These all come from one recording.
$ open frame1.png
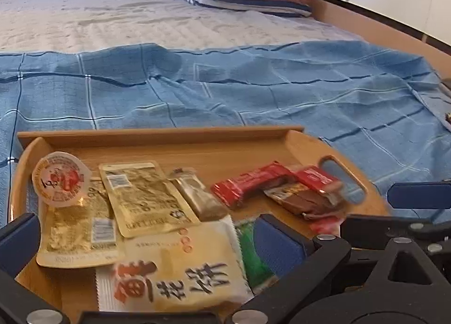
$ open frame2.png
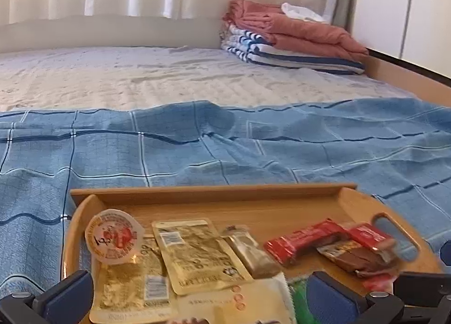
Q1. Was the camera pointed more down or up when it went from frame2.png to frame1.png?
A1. down

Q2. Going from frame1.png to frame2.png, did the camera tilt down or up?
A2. up

